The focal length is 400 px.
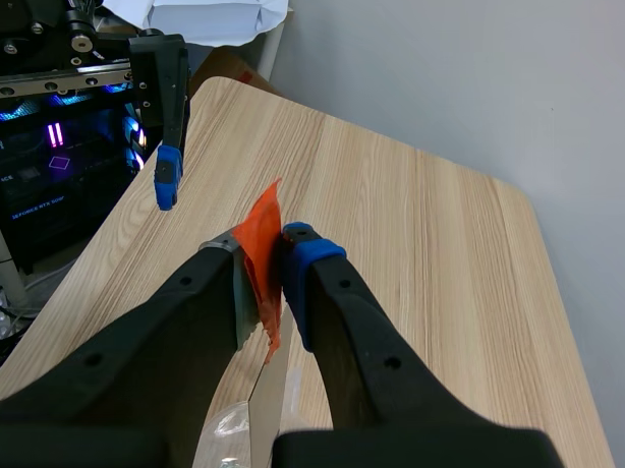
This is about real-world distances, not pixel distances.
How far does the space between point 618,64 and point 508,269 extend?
32.5 centimetres

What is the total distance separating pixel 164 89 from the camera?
7.90 inches

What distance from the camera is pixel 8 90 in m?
0.20

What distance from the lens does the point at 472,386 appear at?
430 mm

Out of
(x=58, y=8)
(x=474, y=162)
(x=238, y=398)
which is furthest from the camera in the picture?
(x=474, y=162)

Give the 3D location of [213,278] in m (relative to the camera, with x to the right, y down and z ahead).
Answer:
(-0.022, 0.010, 0.091)

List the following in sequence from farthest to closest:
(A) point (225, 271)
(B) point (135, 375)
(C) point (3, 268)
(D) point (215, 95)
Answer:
(C) point (3, 268), (D) point (215, 95), (A) point (225, 271), (B) point (135, 375)

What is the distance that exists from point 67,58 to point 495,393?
0.48m

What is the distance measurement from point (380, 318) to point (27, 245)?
1.17 m

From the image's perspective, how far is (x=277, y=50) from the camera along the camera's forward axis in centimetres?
98.5

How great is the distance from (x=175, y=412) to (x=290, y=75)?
3.317ft

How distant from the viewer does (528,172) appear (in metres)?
0.68

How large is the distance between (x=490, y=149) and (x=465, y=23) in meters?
0.22

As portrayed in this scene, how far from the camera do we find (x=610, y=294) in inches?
26.18

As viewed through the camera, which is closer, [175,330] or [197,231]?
[175,330]

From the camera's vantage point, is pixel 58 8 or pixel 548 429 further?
pixel 548 429

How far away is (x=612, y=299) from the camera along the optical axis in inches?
26.21

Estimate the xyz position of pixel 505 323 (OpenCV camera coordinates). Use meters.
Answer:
(0.243, 0.113, 0.499)

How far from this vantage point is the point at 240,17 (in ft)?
2.33

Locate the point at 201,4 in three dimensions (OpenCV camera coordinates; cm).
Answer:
(-18.5, -38.2, 65.2)

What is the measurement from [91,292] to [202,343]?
340 mm

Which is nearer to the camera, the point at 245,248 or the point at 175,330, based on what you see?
the point at 175,330

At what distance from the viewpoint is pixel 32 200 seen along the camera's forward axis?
97.2 centimetres
